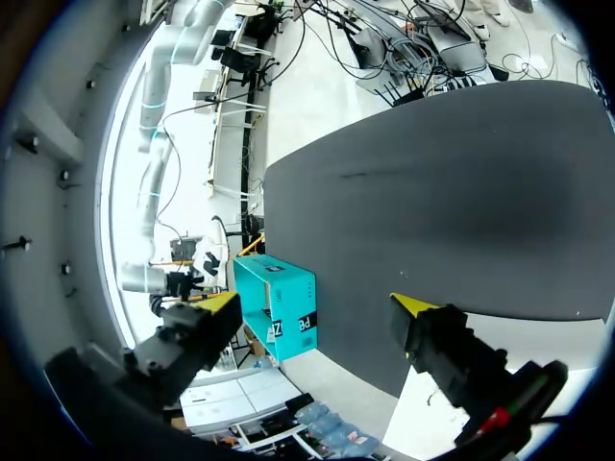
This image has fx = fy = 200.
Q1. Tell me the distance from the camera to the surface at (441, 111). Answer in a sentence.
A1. The distance between the lens and the surface at (441, 111) is 27.3 centimeters.

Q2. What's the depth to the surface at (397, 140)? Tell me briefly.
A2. The depth of the surface at (397, 140) is 36.3 centimeters.

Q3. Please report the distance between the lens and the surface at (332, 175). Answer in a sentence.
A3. From the lens, the surface at (332, 175) is about 53.3 centimeters away.

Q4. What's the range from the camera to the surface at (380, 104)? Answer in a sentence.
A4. The surface at (380, 104) appears at a camera distance of 120.0 centimeters.

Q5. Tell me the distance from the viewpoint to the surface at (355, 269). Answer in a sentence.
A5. The z-distance from the camera to the surface at (355, 269) is 48.1 centimeters.

